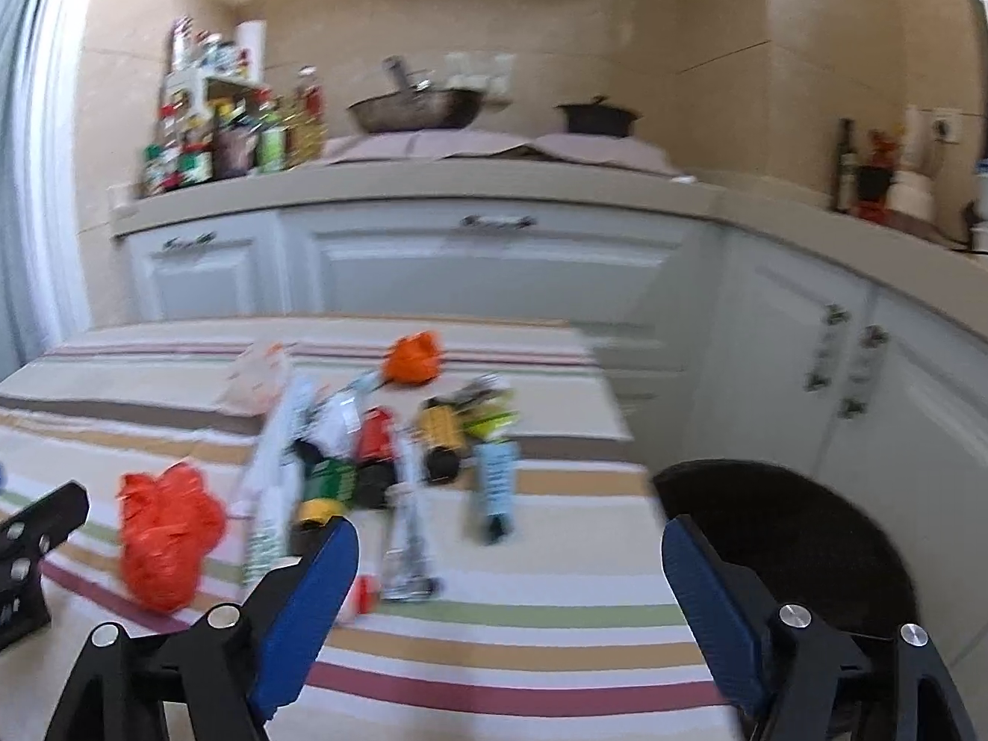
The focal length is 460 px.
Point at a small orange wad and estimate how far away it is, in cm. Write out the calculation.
Location: (414, 360)
Edge pixels: (386, 358), (440, 358)
Size in the image = 440 - 386 = 54 px
Actual size ~ 4.3 cm
Depth = focal length * actual size / size in the image = 460 * 4.3 / 54 = 36.6 cm
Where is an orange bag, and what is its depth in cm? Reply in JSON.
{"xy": [163, 538], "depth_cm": 14.6}
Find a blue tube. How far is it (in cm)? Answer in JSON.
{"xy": [496, 478], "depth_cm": 24.1}
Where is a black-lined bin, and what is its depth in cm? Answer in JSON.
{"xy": [794, 541], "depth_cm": 37.7}
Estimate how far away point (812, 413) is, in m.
0.536
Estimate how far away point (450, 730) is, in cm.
13.0
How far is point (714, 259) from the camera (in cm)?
78.0
